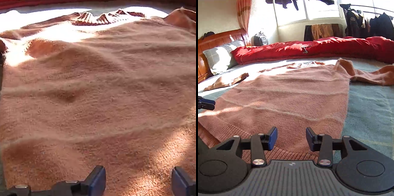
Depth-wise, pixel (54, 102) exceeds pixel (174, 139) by 4.3 centimeters.
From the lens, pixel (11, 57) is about 33.6 centimeters away.
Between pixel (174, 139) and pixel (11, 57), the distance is 26.4 centimeters.
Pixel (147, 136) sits 21.5 centimeters from the camera.
